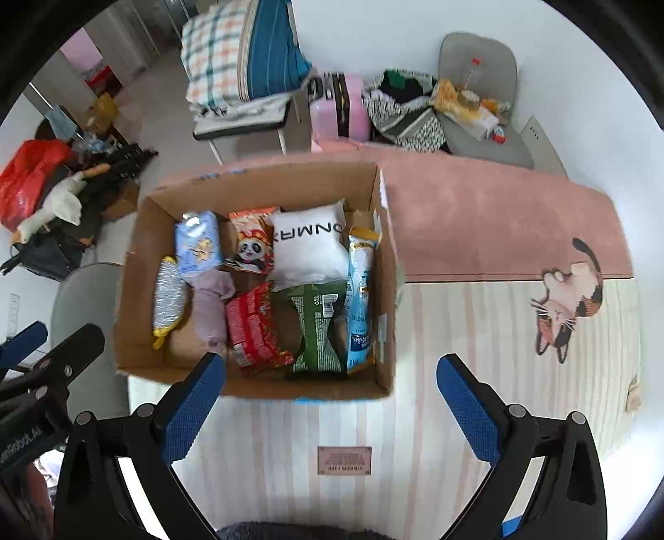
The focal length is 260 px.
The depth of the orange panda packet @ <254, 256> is 33.9 centimeters.
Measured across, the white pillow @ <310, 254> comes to 8.3 centimeters.
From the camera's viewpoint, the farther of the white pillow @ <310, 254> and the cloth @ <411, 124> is the cloth.
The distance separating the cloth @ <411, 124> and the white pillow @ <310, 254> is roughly 86.1 centimeters.
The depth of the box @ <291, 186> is 31.8 centimeters.
